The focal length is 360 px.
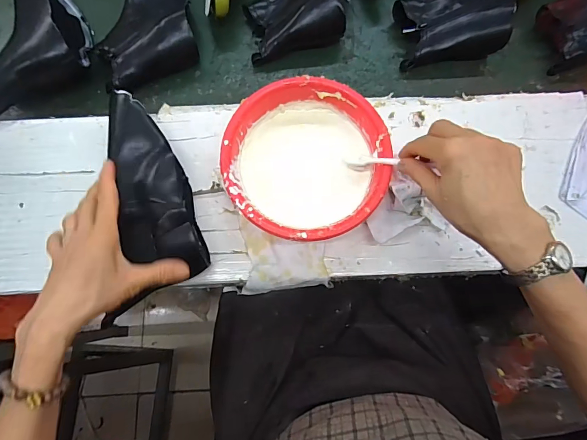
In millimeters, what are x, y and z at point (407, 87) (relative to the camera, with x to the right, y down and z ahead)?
(174, -202, 535)

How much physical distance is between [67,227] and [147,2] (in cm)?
38.7

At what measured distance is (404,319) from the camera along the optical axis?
0.51 metres

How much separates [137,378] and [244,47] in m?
1.05

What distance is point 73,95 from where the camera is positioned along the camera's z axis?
56.2 centimetres

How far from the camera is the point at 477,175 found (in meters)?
0.30

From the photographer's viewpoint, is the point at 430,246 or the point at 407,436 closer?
the point at 407,436

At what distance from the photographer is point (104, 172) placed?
0.39 metres

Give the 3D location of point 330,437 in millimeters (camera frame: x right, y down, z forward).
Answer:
(31, 175, 312)

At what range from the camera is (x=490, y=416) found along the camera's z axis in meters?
0.46

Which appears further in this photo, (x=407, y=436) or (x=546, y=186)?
(x=546, y=186)

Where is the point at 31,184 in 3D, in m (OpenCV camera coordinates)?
(-0.349, -0.050, 0.487)

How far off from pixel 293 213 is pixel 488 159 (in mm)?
220

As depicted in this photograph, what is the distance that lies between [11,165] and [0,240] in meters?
0.10

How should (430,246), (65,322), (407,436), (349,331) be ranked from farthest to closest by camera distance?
(349,331) → (430,246) → (65,322) → (407,436)

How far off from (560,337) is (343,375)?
0.22m

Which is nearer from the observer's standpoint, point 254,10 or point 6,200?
point 6,200

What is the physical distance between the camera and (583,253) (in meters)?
0.47

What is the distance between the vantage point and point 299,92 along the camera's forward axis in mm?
434

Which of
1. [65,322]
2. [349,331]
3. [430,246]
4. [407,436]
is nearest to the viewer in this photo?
[407,436]

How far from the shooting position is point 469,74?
0.54m

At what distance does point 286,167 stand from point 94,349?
1033mm

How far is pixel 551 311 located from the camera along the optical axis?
1.007 feet
